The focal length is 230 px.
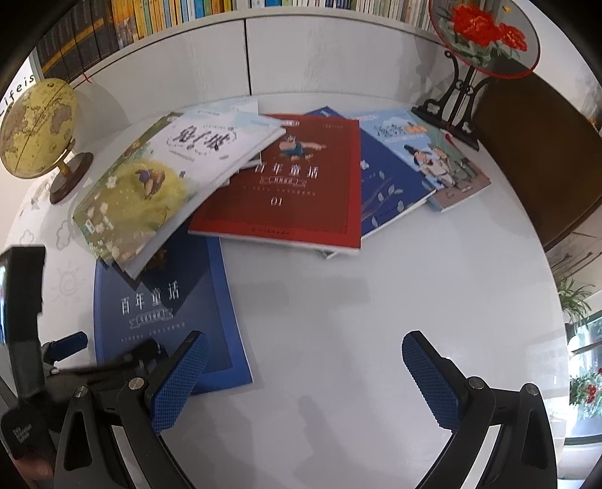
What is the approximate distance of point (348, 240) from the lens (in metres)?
0.20

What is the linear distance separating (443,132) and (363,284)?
35.2cm

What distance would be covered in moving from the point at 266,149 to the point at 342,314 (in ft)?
0.68

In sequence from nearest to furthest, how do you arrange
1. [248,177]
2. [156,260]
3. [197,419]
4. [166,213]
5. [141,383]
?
[141,383]
[197,419]
[166,213]
[156,260]
[248,177]

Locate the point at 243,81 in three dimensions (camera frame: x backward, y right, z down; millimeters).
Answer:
(-319, -113, -347)

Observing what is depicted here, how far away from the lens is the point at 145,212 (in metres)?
0.17

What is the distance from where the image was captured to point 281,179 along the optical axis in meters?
0.23

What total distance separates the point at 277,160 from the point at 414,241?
174mm

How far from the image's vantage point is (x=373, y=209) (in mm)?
225

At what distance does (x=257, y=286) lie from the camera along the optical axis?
0.628ft

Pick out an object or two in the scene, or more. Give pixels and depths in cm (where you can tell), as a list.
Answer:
- round fan stand [481,41]
- packed bookshelf [187,14]
- red book [297,184]: 22.8 cm
- counter [358,320]: 18.3 cm
- globe [34,127]

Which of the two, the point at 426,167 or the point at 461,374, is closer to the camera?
the point at 461,374

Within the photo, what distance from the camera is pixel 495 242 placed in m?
0.23

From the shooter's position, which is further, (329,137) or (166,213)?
(329,137)

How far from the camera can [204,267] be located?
19.4 cm

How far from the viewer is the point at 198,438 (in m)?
0.13

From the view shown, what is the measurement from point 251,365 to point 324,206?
15.6cm

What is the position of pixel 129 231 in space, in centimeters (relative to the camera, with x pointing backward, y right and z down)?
(-16.3, -15.6, -3.2)
